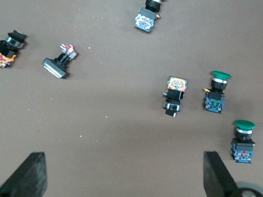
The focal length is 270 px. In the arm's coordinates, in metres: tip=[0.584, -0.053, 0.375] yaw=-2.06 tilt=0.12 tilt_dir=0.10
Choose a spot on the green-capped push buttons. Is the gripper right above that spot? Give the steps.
Green-capped push buttons: pixel (217, 91)
Going straight down, the gripper lands at: (148, 89)
Offset right in the picture ≈ 0.136 m
Offset up in the picture ≈ -0.004 m
Picture right, in the arm's axes = (cos(yaw), sin(yaw)) = (cos(-2.06), sin(-2.06)) = (-0.470, -0.883)
Picture up, in the arm's axes = (-sin(yaw), cos(yaw)) = (0.883, -0.470)
Move = offset right * picture right + offset up * picture up = 0.136 * (-0.470, -0.883) + (-0.004) * (0.883, -0.470) = (-0.067, -0.118) m
Target = tip + move = (0.584, -0.053) + (-0.067, -0.118) = (0.517, -0.171) m
Length of the move = sqrt((-0.067)^2 + (-0.118)^2) = 0.136 m
Lined up (within 0.02 m)? 0.136 >= 0.02, so no
